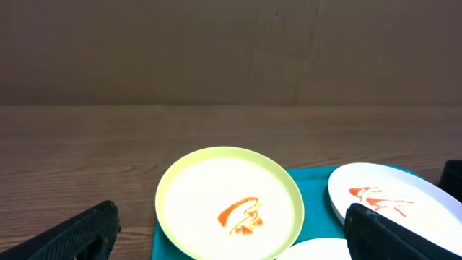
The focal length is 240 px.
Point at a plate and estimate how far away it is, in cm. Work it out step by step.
Pixel: (229, 210)
Edge pixels: (155, 202), (302, 202)
Size in pixels = 302 - 155 = 147 px
Actual size ≈ 18.3 cm
Depth = focal length × actual size / size in pixels = 240 × 18.3 / 147 = 29.9 cm
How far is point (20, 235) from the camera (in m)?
0.262
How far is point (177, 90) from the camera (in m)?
0.601
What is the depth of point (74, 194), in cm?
32.0
